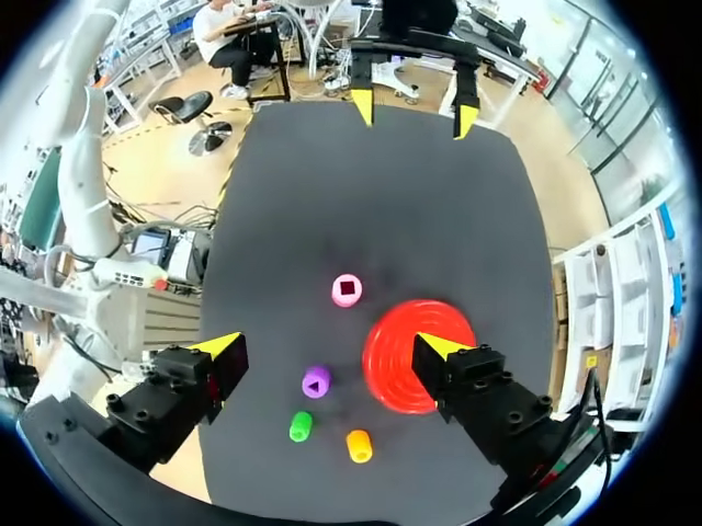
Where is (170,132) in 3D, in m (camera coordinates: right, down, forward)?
(-1.438, -1.068, 1.396)

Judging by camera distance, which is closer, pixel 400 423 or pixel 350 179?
pixel 400 423

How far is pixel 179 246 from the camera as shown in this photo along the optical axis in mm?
779

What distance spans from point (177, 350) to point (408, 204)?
1.213 feet

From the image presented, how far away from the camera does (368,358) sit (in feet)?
0.947

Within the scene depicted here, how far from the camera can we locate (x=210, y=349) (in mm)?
78

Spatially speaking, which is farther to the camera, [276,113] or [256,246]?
[276,113]

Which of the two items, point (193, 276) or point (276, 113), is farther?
point (193, 276)

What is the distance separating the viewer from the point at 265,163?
0.394m

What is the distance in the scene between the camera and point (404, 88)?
1.437 meters

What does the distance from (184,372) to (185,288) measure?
0.923 m

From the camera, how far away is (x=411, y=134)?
1.366 ft

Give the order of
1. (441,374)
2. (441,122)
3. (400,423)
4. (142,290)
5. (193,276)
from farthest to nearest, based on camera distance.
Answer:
1. (193,276)
2. (441,122)
3. (142,290)
4. (400,423)
5. (441,374)

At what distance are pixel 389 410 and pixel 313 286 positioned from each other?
218mm

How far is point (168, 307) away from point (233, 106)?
1.736 m

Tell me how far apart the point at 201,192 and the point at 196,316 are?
3.095 feet

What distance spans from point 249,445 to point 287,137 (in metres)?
0.559

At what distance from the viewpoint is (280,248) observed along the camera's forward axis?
346 millimetres

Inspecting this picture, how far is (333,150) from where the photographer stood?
0.400 metres

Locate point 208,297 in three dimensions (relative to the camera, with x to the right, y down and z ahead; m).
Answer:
(-0.204, 0.066, 0.324)

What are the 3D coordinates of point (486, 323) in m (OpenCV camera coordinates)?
(0.241, 0.111, 0.309)

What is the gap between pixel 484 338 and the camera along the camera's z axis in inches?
11.89

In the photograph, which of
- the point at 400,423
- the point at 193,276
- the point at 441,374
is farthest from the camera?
the point at 193,276
